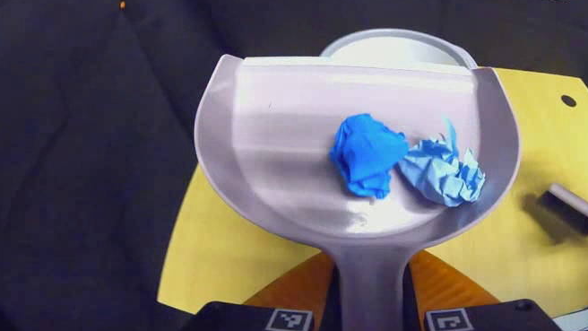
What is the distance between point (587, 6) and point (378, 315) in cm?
54.4

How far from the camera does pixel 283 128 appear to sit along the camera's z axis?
0.554 feet

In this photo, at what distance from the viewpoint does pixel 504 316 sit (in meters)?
0.06

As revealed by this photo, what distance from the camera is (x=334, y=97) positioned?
164 mm

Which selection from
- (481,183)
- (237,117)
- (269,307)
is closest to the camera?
(269,307)

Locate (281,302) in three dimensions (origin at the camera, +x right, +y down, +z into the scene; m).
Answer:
(-0.008, 0.056, 0.094)

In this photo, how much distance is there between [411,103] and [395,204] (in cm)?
6.8

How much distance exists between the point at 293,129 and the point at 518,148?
128 millimetres

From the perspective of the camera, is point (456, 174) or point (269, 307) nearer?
point (269, 307)

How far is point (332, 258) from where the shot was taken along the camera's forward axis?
119 mm

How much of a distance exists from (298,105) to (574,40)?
0.50 metres

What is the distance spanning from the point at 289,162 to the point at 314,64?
7.0 cm

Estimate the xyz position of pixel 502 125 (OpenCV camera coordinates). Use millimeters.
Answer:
(115, -25, 127)

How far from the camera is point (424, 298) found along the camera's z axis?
8.4cm

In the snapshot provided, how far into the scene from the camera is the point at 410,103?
15.3cm

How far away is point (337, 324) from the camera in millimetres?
91

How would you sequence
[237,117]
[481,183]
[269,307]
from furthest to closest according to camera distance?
[237,117] → [481,183] → [269,307]

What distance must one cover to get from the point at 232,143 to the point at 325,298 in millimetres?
112

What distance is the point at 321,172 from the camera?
0.16 meters

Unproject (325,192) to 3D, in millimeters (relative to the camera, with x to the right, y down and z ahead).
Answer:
(17, 17, 156)

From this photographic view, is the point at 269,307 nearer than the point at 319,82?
Yes

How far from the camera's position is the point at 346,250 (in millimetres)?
120
